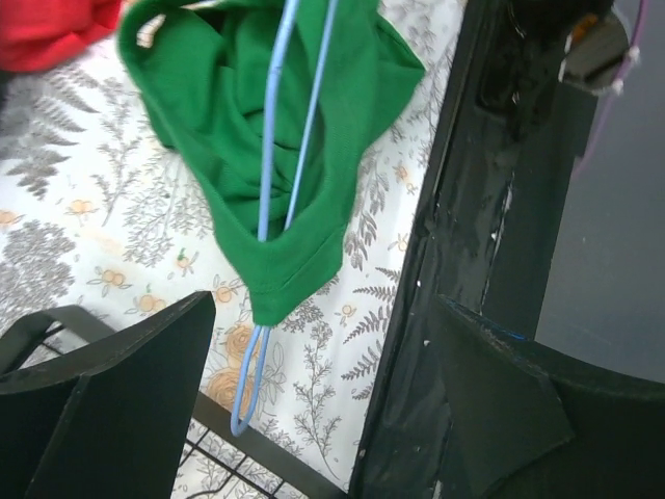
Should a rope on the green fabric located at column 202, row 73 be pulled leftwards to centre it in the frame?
no

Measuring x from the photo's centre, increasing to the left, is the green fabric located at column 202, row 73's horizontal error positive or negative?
positive

